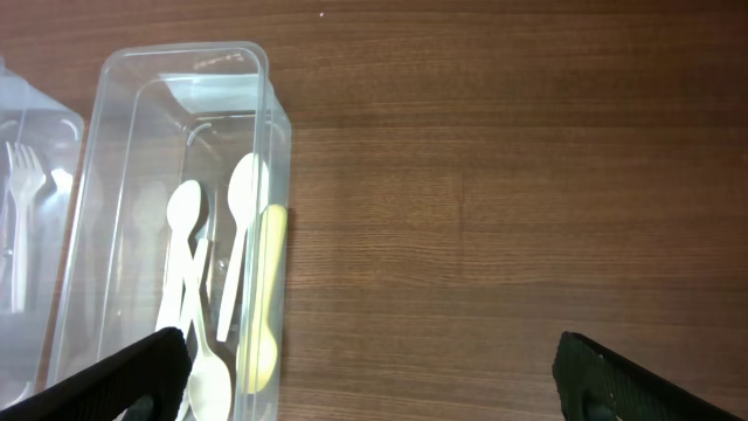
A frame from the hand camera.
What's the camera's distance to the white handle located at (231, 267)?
0.345 metres
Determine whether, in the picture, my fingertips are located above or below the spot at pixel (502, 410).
above
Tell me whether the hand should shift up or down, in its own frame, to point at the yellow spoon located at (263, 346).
down
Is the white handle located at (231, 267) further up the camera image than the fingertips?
yes
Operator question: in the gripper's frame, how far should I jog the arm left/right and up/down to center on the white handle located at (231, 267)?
0.128 metres left / 0.120 metres down
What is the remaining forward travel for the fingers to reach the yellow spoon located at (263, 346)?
0.168 metres
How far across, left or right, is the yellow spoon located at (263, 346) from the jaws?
0.091 metres left
